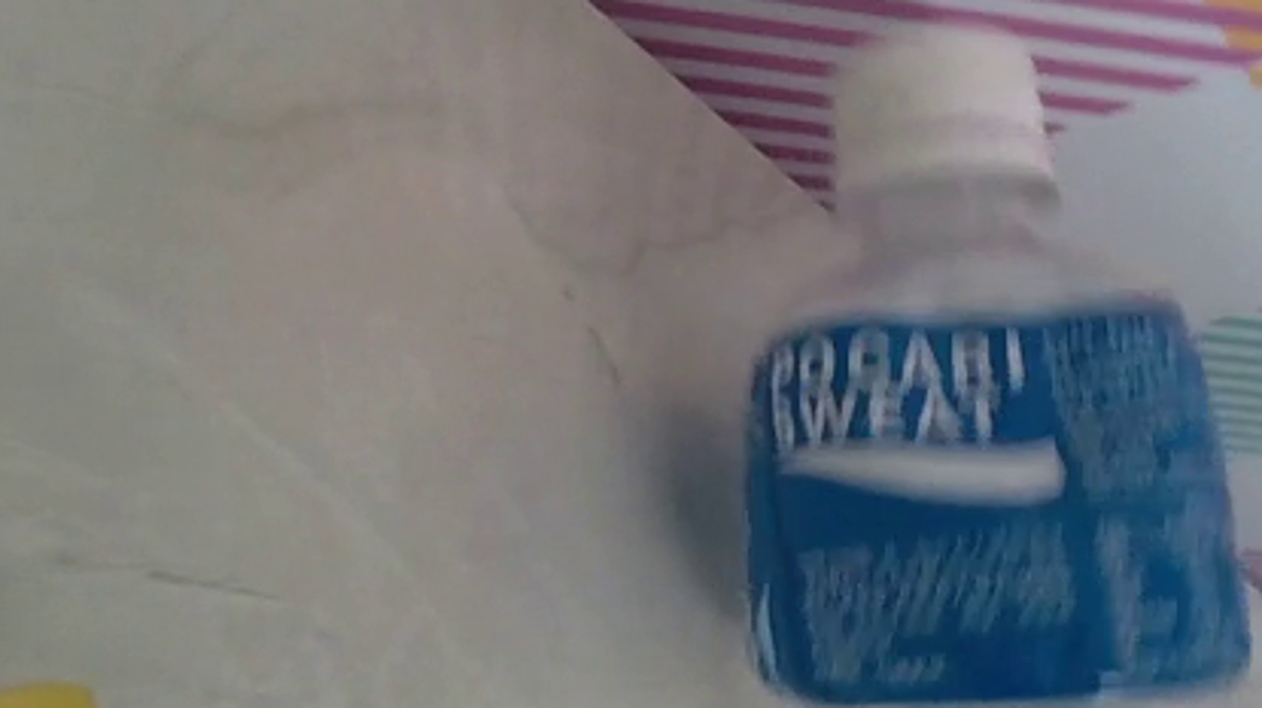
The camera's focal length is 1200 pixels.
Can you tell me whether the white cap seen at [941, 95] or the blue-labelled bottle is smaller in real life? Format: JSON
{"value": "white cap"}
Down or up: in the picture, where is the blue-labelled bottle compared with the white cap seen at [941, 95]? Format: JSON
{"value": "down"}
